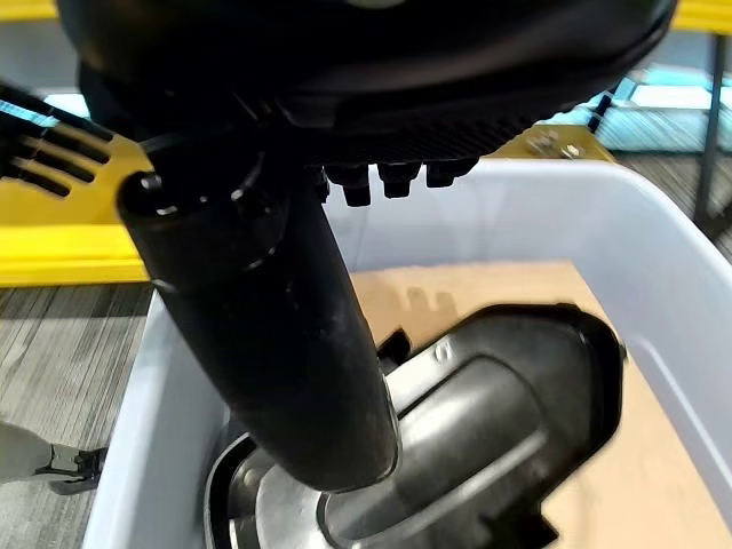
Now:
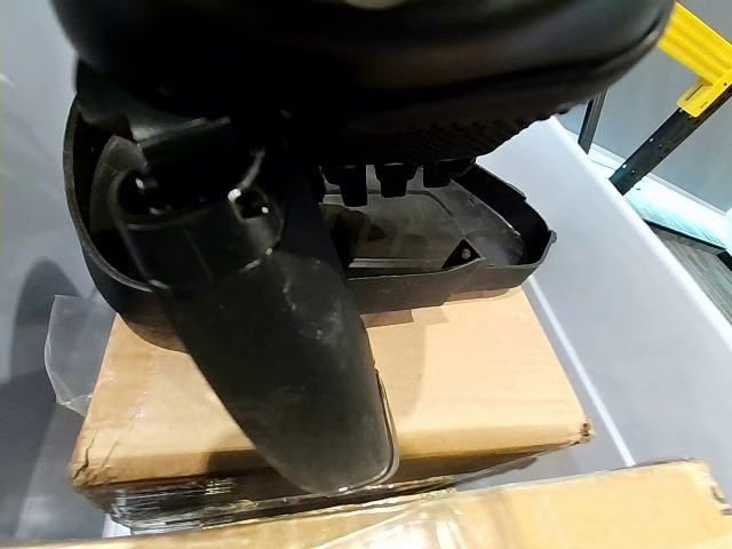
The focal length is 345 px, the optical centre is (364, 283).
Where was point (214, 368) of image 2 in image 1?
on the gripper
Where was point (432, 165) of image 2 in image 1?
on the gripper
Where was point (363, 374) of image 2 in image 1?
on the gripper
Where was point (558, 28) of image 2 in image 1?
on the gripper
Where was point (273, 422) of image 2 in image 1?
on the gripper
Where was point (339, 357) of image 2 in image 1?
on the gripper
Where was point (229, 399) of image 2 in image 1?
on the gripper
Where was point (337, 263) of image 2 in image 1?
on the gripper
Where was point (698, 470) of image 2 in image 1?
out of view
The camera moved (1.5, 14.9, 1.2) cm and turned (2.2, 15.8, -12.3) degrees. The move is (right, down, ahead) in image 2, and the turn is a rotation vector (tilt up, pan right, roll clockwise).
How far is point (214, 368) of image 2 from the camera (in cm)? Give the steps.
Match in image 1: it moves with the camera, so can't triangulate
Depth by eye ≈ 6.5 cm
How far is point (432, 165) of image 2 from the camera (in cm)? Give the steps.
Match in image 1: it moves with the camera, so can't triangulate
Depth by eye ≈ 9.6 cm
